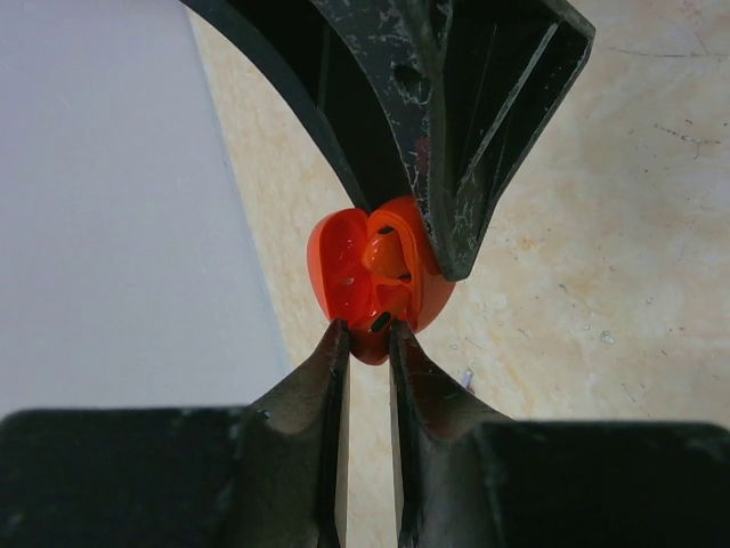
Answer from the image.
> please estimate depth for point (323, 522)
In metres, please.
0.071
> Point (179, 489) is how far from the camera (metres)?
0.031
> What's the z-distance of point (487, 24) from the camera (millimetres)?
106
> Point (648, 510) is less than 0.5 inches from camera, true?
no
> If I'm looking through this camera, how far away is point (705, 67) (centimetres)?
21.8
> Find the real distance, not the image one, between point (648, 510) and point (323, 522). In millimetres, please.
54
